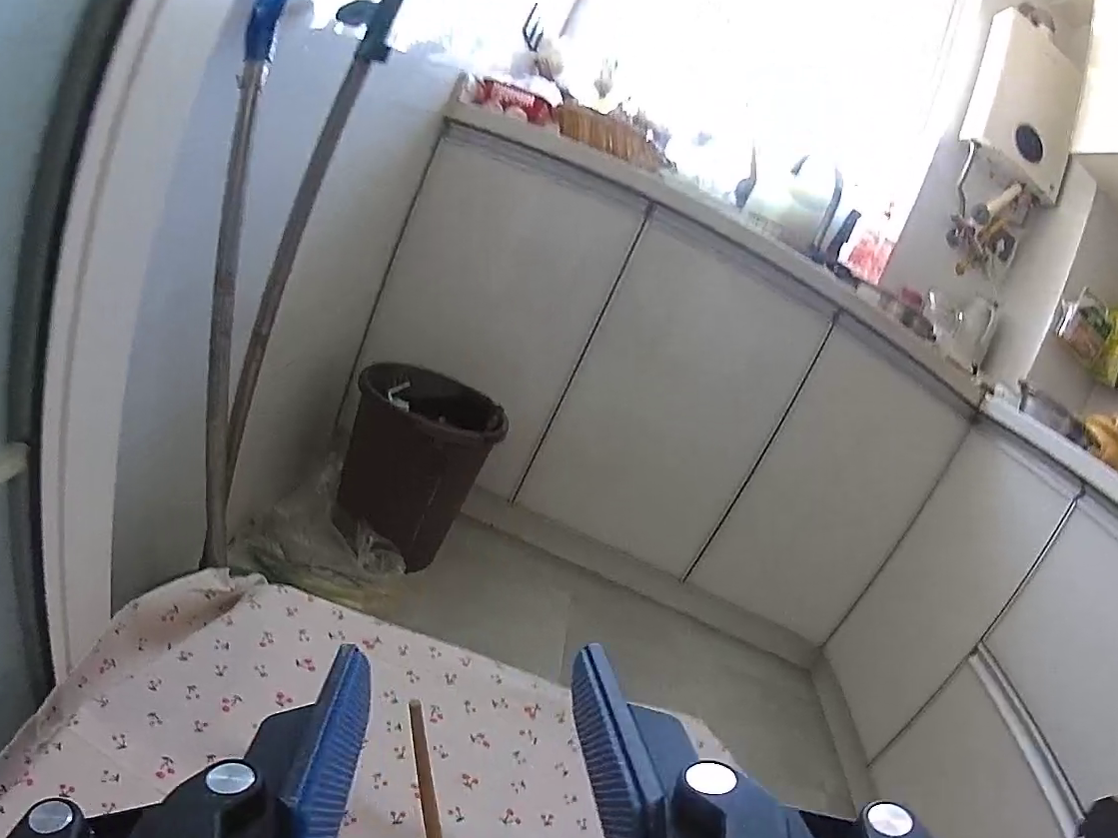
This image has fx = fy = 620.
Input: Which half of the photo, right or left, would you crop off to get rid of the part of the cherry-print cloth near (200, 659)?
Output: left
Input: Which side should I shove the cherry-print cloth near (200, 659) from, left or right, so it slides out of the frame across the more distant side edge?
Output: left
